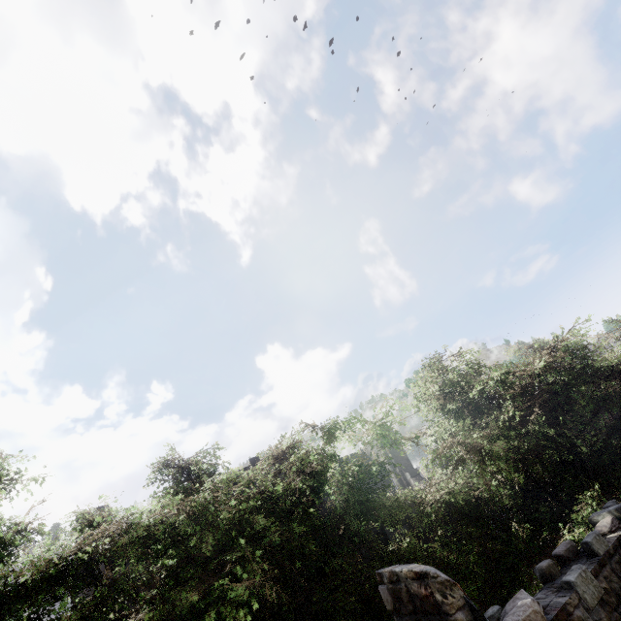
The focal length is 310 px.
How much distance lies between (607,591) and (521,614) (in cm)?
238

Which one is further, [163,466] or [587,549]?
[163,466]

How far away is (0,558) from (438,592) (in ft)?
30.9

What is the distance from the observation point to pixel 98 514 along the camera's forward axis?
8125 millimetres

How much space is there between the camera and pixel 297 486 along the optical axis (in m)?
10.0

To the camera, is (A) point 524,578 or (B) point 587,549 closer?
(B) point 587,549

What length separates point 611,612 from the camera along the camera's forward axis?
5.20 meters

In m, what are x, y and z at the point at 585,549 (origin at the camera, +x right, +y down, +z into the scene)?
(5.45, 4.74, 6.16)

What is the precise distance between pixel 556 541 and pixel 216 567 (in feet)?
35.2

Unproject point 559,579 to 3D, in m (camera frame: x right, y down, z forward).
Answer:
(4.62, 4.99, 5.76)

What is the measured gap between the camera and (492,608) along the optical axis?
505 cm

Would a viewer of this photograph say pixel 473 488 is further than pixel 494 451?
Yes

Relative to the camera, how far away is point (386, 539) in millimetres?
16938

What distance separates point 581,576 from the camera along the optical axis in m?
5.39

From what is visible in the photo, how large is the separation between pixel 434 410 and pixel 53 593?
1231cm

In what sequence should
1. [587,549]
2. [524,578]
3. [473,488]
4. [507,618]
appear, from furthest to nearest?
[473,488] → [524,578] → [587,549] → [507,618]

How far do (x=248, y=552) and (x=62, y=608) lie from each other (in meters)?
3.26

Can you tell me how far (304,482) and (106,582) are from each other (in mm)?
5404

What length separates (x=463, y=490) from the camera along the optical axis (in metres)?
11.9

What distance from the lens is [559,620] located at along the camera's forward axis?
15.5 ft

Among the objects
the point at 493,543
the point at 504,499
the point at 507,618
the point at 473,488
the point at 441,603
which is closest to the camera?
the point at 441,603

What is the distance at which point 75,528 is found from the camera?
26.1 feet

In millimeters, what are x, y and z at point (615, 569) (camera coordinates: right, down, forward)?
(5793, 4909, 5895)
